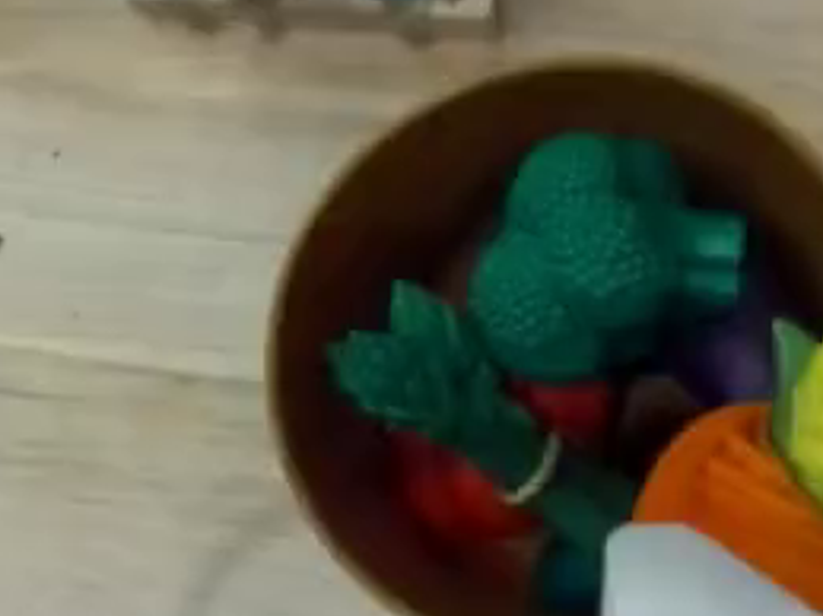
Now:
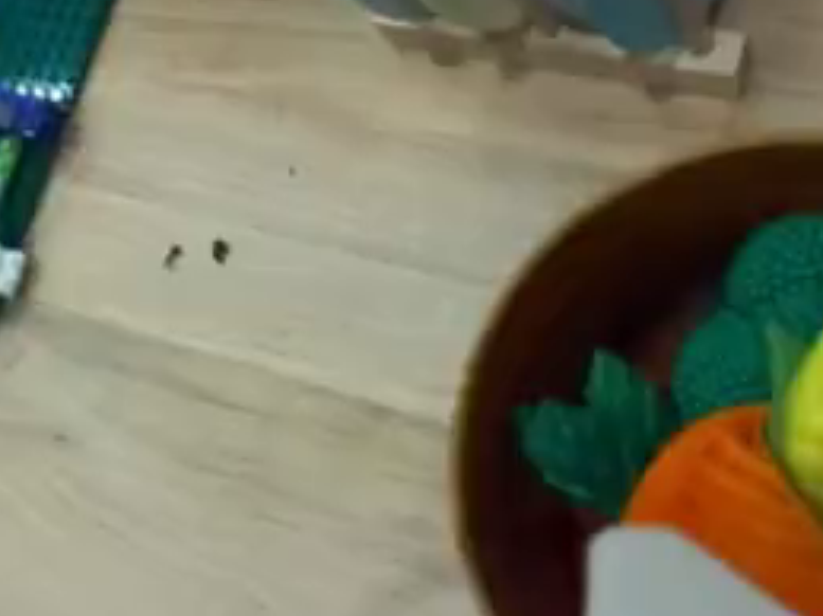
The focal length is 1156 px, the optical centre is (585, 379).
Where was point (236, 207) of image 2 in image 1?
[1, 196]
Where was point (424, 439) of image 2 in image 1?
[236, 399]
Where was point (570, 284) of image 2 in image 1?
[360, 226]
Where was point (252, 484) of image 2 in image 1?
[63, 471]
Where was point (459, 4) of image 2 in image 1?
out of view
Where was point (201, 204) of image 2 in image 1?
out of view
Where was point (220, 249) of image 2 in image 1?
out of view
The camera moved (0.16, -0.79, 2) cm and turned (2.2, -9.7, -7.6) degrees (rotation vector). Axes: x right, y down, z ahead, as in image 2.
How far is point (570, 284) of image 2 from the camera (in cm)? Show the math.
Match in image 1: (360, 226)
Lens distortion: small
With the camera's turn undone = (360, 226) rotated by (-2.2, 9.7, 7.6) degrees = (577, 258)
Parallax in y = 258 - 284 = -26 px
Pixels from centre = 258 - 379 = -121 px
Depth = (focal length * move down - pixels from centre * move ahead) / parallax = (1156 * (-0.79) - (-121) * 2) / (-26) = (-913.24 - (-242)) / (-26) = -671.24 / (-26) = 25.8 cm
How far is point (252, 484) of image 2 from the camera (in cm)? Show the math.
Match in image 1: (63, 471)
Lens distortion: small
With the camera's turn undone = (63, 471) rotated by (-2.2, 9.7, 7.6) degrees = (273, 456)
Parallax in y = 456 - 484 = -28 px
Pixels from centre = 456 - 379 = 77 px
Depth = (focal length * move down - pixels from centre * move ahead) / parallax = (1156 * (-0.79) - 77 * 2) / (-28) = (-913.24 - 154) / (-28) = -1067.24 / (-28) = 38.1 cm
